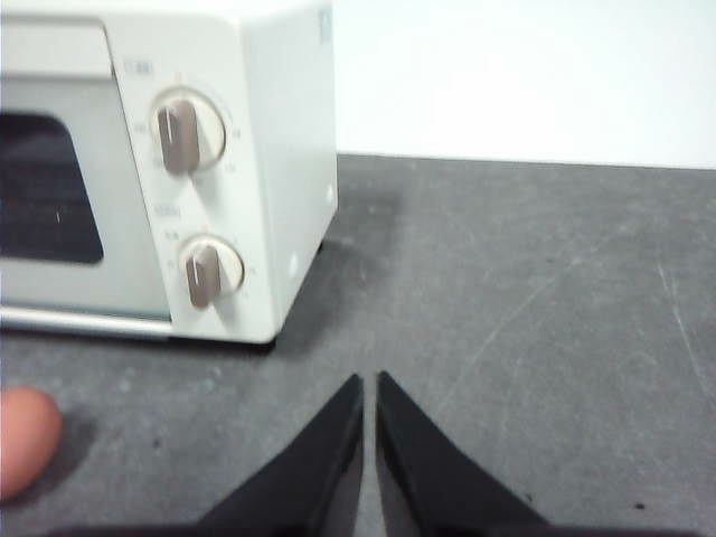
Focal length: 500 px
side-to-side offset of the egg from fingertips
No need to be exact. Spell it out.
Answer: left one hundred sixty-two millimetres
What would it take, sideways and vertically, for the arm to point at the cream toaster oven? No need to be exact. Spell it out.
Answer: left one hundred one millimetres / up fifteen millimetres
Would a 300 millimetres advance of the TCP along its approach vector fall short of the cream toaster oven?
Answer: nope
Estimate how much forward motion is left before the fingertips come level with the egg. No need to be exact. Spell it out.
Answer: ninety-six millimetres
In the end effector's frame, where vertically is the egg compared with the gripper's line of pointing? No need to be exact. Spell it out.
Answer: down eighty-three millimetres
